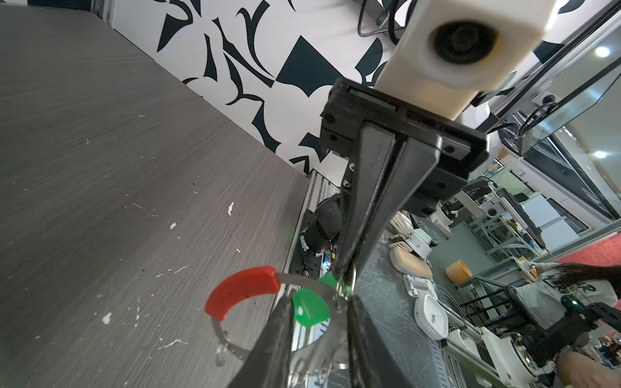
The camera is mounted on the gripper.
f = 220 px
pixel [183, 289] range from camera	31 cm
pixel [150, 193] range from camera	37 cm
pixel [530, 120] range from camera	45 cm
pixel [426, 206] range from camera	16 cm
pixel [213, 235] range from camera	39 cm
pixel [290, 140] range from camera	74 cm
